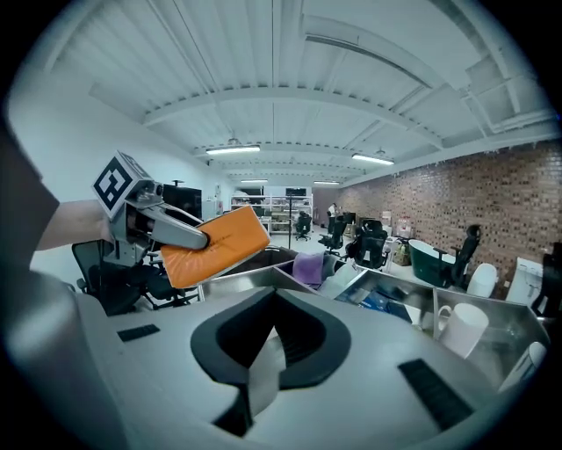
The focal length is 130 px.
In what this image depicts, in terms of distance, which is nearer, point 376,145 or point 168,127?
point 168,127

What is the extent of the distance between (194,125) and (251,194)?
9.875 feet

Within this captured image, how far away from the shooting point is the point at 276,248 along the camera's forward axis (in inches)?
29.75

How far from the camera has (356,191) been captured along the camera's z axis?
483.5 centimetres

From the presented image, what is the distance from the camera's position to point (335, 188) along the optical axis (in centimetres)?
493.0

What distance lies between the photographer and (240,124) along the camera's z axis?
7.080ft

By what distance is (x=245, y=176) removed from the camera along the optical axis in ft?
14.917

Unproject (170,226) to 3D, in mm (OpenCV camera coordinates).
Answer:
(-136, 4, 143)

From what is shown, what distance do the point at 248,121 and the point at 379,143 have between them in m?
2.911

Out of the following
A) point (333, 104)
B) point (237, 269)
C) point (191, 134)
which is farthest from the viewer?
point (191, 134)

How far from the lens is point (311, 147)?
9.800ft

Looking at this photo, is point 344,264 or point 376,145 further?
point 376,145

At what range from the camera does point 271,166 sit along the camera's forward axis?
13.860 feet

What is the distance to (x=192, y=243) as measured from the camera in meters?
0.158

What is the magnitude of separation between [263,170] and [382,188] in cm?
393.4

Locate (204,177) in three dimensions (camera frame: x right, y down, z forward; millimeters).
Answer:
(-2273, -1425, 3683)

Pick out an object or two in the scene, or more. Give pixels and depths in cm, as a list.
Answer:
- orange box (215, 247): 17.5 cm

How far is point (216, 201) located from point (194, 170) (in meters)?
1.071
